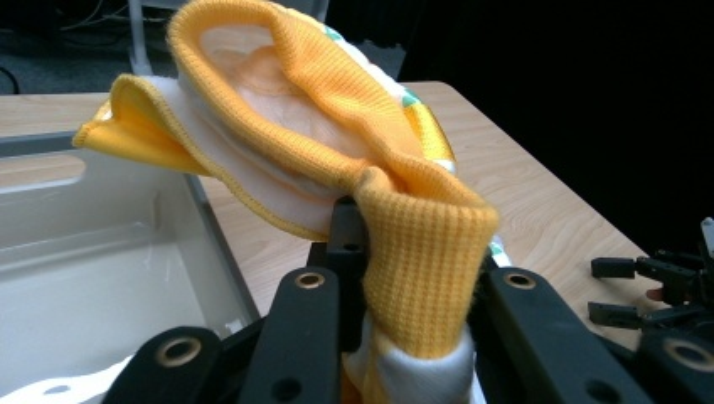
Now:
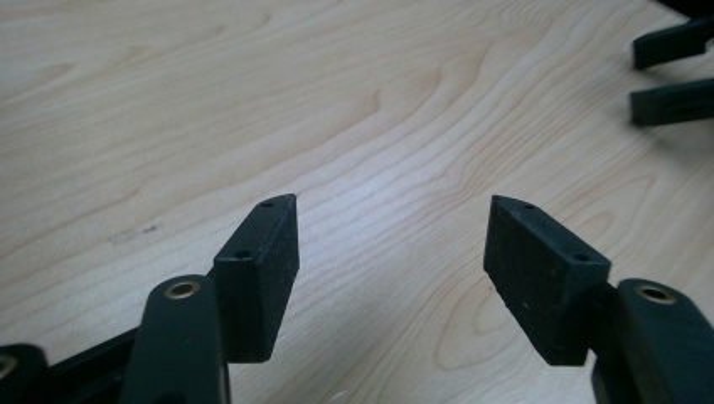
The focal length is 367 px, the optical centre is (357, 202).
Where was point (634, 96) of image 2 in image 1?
[590, 305]
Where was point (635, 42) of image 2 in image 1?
[593, 262]
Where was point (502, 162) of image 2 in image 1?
hidden
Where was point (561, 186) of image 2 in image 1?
hidden
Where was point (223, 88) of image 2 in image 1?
hidden
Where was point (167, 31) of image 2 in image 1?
hidden
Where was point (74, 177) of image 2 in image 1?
hidden
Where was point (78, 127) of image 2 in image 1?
hidden
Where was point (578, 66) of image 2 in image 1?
[558, 269]
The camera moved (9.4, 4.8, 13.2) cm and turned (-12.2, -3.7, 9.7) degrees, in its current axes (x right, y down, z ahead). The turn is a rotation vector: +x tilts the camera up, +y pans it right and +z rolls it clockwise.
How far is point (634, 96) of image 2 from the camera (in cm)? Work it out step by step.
Match in image 1: (590, 305)
Lens distortion: small
Without the rotation = (590, 305) rotated by (12.2, 3.7, -9.7) degrees = (626, 184)
Shift in y = 184 - 96 = 88 px
Pixels from centre = 184 - 202 = -18 px
Depth = (focal length * move down - pixels from centre * move ahead) / shift = (367 * 4.8 - (-18) * 13.2) / 88 = (1761.6 - (-237.6)) / 88 = 1999.2 / 88 = 22.7 cm
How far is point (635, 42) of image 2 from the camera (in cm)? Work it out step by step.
Match in image 1: (593, 262)
Lens distortion: small
Without the rotation = (593, 262) rotated by (12.2, 3.7, -9.7) degrees = (628, 140)
Shift in y = 140 - 42 = 98 px
Pixels from centre = 140 - 202 = -62 px
Depth = (focal length * move down - pixels from centre * move ahead) / shift = (367 * 4.8 - (-62) * 13.2) / 98 = (1761.6 - (-818.4)) / 98 = 2580 / 98 = 26.3 cm
